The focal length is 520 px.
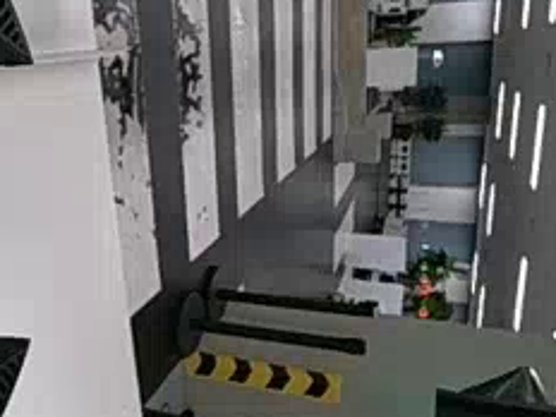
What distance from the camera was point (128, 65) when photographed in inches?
77.07

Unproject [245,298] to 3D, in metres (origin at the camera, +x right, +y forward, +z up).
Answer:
(-0.188, 2.909, -0.501)

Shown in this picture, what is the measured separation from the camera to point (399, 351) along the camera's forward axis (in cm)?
277.9

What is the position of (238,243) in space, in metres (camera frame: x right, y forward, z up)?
(-0.264, 3.372, -0.224)

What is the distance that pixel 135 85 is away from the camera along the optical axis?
201.9 cm

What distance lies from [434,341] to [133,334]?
1611 mm

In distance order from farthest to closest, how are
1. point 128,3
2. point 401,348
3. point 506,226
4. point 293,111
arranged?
point 506,226 > point 293,111 > point 401,348 > point 128,3

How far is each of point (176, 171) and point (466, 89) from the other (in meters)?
13.527

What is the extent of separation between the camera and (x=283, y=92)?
166.55 inches

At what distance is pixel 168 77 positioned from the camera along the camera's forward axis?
2301 millimetres

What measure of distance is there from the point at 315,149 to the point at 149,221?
3572 mm

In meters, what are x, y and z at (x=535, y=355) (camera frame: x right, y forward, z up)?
(1.262, 2.738, -0.730)

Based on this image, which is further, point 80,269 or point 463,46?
point 463,46

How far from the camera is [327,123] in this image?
6105 millimetres

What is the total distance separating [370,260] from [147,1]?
20.507 ft

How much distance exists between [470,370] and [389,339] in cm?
43.2

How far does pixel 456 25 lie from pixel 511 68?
380.3 centimetres

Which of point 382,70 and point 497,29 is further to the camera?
point 497,29

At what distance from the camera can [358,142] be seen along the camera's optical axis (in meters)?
6.781

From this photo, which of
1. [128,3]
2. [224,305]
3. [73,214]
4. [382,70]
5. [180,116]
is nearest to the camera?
[73,214]

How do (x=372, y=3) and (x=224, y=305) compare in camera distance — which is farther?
(x=372, y=3)

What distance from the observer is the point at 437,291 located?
10.930 meters

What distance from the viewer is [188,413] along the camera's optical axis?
268.0 cm
